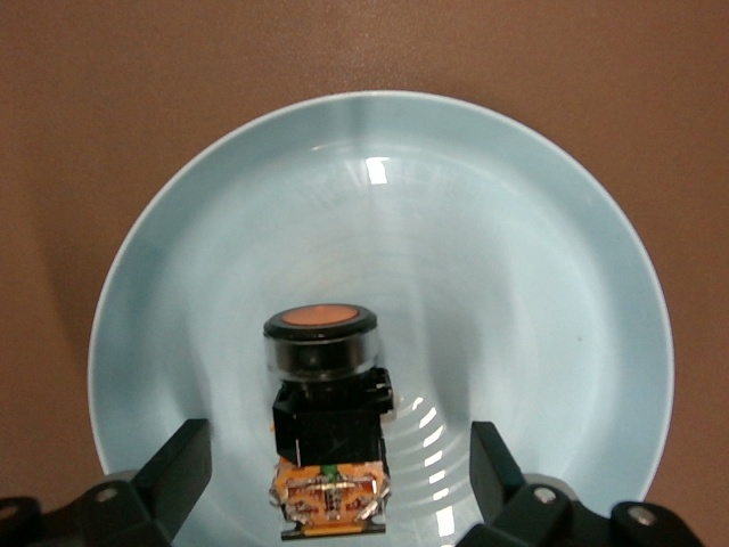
camera range to the orange switch located at [325, 426] = 12.7 cm.
estimated depth of the point at [566, 413] = 15.8 cm.
the point at [420, 141] range from camera = 14.2 cm.
